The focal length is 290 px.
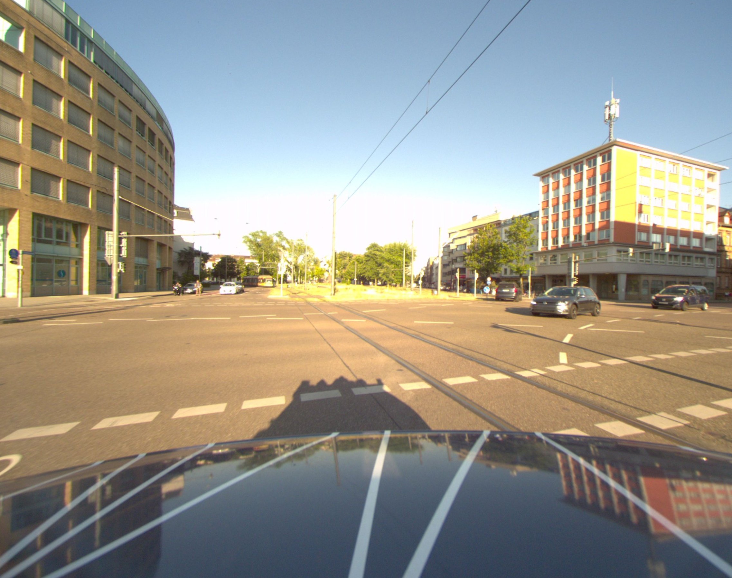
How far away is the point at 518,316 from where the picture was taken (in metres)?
14.4

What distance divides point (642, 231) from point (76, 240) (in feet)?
236

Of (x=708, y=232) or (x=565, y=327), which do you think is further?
(x=708, y=232)

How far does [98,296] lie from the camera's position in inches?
1160

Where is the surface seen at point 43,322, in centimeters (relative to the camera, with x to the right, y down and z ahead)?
(-1262, 130, 1264)

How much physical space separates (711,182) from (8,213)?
298 ft

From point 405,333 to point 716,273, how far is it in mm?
69065

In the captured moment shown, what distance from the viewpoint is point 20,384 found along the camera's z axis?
5268 mm

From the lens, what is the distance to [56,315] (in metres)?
15.0

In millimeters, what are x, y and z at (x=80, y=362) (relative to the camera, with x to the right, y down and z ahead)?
(-5840, 1516, 6574)

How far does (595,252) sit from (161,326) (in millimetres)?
51853

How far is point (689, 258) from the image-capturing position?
4392cm

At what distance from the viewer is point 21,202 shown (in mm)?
24577

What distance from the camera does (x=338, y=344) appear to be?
26.1ft

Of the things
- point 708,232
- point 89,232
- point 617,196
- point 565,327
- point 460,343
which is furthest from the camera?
point 708,232

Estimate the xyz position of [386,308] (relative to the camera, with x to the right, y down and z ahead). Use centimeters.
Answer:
(139, 122, 1806)

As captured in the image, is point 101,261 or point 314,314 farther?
point 101,261

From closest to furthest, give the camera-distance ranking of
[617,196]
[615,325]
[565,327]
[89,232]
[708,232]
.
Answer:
1. [565,327]
2. [615,325]
3. [89,232]
4. [617,196]
5. [708,232]

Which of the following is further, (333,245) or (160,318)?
(333,245)

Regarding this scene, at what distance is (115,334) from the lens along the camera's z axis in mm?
9767

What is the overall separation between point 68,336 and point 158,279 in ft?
136

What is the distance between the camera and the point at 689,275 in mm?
43265

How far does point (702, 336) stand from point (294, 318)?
1499 centimetres
